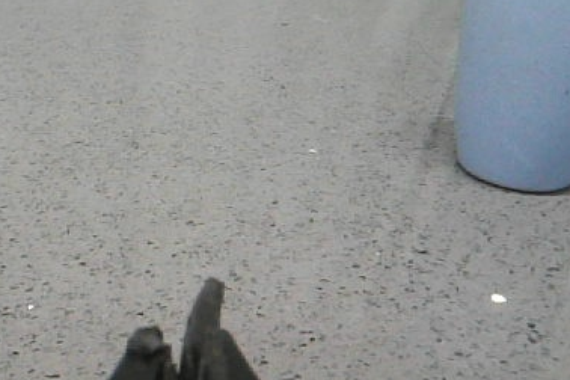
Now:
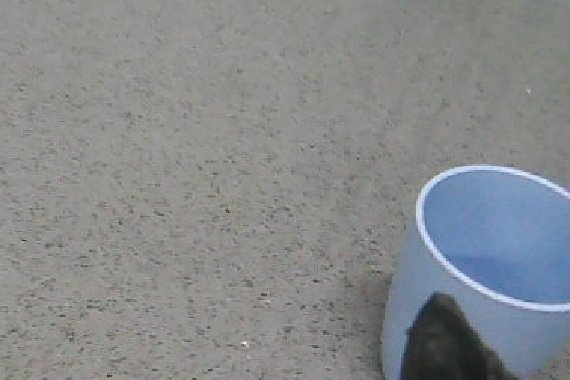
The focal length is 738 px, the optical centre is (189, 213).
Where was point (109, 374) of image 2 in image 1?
[175, 167]
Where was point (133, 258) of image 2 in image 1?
[193, 109]
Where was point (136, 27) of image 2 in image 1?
[183, 6]
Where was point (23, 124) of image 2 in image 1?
[81, 47]
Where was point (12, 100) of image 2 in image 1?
[71, 37]
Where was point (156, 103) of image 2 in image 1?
[206, 38]
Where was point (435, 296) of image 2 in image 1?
on the gripper
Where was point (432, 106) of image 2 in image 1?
hidden
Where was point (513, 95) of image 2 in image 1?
hidden
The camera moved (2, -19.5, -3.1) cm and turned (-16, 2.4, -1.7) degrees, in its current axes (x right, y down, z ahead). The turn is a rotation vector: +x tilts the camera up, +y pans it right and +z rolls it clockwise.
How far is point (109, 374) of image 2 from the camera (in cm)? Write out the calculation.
Match in image 1: (175, 167)
Lens distortion: small
With the camera's turn undone = (175, 167) rotated by (16, -2.4, 1.7) degrees = (147, -50)
Shift in y = -50 − 374 = -424 px
Pixels from centre = -50 − 213 = -263 px
Depth = (focal length × move down − pixels from centre × move ahead) ÷ shift = (738 × (-19.5) − (-263) × (-3.1)) ÷ (-424) = (-14391 − 815.3) ÷ (-424) = -15206.3 ÷ (-424) = 35.9 cm
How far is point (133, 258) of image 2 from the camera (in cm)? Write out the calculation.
Match in image 1: (193, 109)
Lens distortion: small
With the camera's turn undone = (193, 109) rotated by (16, -2.4, 1.7) degrees = (168, -116)
Shift in y = -116 − 258 = -374 px
Pixels from centre = -116 − 213 = -329 px
Depth = (focal length × move down − pixels from centre × move ahead) ÷ shift = (738 × (-19.5) − (-329) × (-3.1)) ÷ (-374) = (-14391 − 1019.9) ÷ (-374) = -15410.9 ÷ (-374) = 41.2 cm
